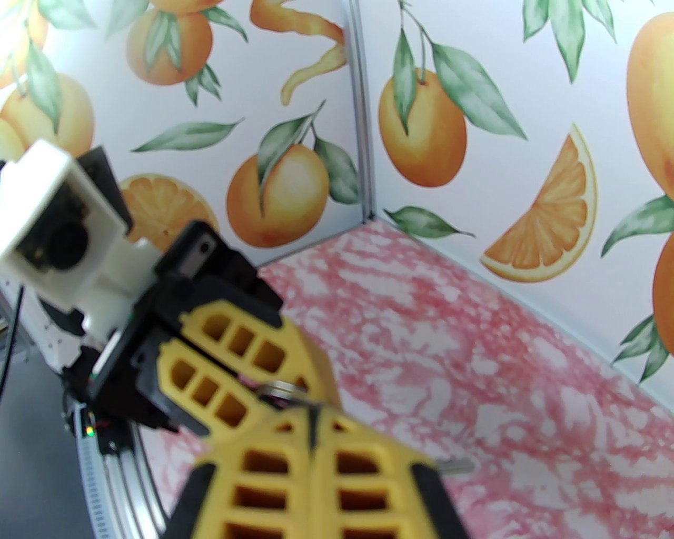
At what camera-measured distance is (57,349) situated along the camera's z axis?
1.207ft

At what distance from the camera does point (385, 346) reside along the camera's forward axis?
22.39 inches

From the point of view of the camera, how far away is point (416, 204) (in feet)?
2.718

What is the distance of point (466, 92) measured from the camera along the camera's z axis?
0.563m

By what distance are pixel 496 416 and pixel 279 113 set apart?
2.430 feet

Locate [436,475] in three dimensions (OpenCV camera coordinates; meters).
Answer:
(0.023, 0.042, 0.053)

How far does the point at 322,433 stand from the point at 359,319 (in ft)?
1.871

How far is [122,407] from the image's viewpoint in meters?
0.124

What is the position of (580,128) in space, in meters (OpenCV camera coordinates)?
(0.405, -0.193, 0.387)

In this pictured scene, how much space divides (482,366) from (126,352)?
526 millimetres

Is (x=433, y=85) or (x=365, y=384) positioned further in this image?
(x=433, y=85)

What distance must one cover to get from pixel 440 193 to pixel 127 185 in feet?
2.236

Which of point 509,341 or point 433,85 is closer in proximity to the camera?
point 509,341

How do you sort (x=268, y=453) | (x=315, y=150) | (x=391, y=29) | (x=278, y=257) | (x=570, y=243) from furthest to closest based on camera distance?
(x=278, y=257) > (x=315, y=150) > (x=391, y=29) > (x=570, y=243) > (x=268, y=453)

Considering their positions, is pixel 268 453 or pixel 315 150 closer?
pixel 268 453

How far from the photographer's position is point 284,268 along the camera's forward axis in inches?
31.32

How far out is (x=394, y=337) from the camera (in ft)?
1.910

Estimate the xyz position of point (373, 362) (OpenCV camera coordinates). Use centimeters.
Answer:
(9.2, 17.3, 54.3)

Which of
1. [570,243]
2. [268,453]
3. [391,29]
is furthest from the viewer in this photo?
[391,29]

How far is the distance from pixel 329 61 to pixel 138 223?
0.585 meters

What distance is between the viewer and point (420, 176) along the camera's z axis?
0.778m

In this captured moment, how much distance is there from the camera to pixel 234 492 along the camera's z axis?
0.169 ft

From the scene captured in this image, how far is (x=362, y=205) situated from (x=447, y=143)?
0.373 meters
